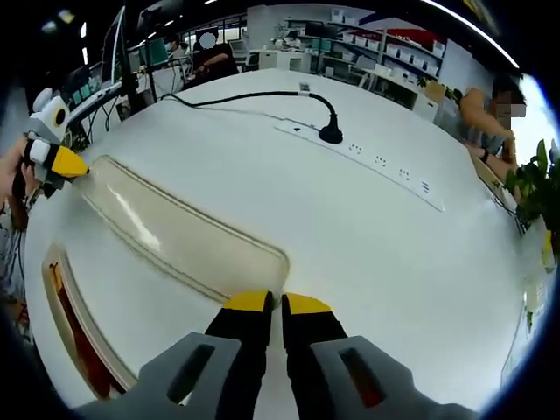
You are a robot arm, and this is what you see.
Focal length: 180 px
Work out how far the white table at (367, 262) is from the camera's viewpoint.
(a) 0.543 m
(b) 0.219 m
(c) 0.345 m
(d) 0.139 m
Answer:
d
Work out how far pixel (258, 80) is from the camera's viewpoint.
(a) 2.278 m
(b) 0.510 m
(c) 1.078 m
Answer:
b
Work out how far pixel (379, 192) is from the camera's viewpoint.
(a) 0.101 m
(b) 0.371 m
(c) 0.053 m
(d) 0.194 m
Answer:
d
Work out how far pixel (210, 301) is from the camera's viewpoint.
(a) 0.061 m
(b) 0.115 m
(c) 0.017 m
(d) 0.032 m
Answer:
b
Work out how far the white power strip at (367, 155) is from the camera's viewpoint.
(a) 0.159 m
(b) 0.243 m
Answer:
b
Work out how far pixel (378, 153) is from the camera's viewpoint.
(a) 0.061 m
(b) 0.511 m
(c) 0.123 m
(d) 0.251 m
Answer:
d
